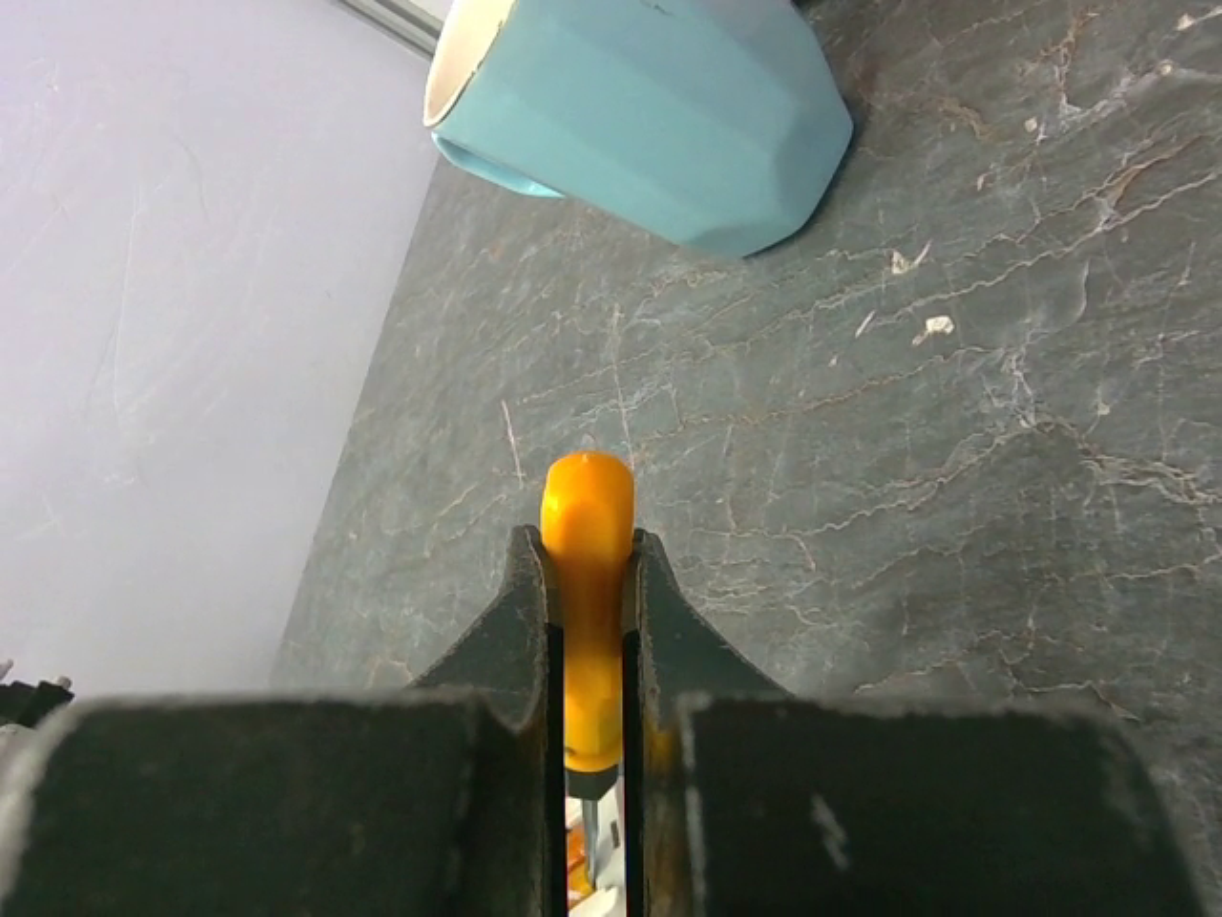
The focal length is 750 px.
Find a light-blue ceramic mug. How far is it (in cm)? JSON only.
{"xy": [694, 119], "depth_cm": 19.0}
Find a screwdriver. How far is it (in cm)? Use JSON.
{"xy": [587, 495], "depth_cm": 12.0}
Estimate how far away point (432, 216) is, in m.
0.660
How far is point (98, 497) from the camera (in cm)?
65.5
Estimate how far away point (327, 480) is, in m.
0.748
